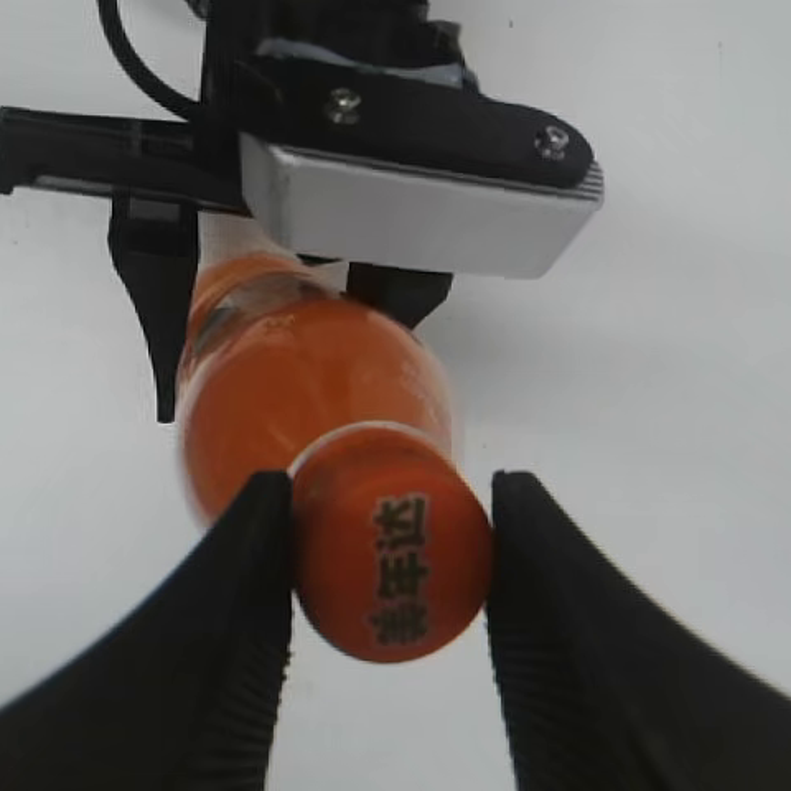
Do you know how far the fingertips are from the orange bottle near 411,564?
0.5 inches
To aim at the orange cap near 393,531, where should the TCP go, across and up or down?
0.0 inches to the left, 0.3 inches up
